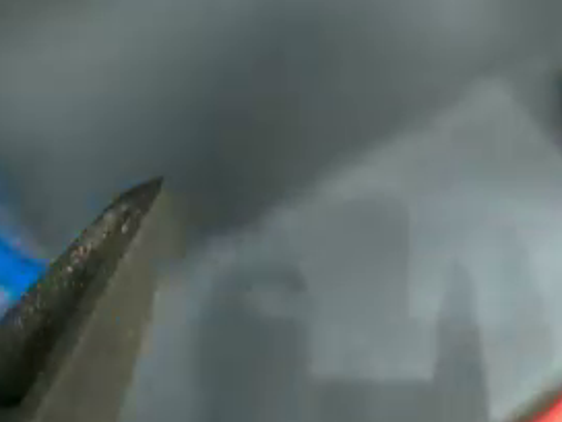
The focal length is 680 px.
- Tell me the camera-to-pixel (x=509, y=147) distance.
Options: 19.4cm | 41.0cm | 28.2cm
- 28.2cm
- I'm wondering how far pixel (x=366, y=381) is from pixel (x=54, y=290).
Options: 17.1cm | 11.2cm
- 17.1cm
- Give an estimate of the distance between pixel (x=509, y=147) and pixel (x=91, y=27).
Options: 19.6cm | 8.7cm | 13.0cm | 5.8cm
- 19.6cm
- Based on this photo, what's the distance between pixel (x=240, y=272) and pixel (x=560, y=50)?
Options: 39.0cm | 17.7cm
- 17.7cm
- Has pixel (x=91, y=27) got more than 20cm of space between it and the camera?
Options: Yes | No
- Yes
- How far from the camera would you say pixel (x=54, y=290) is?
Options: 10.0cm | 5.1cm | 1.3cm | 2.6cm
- 10.0cm
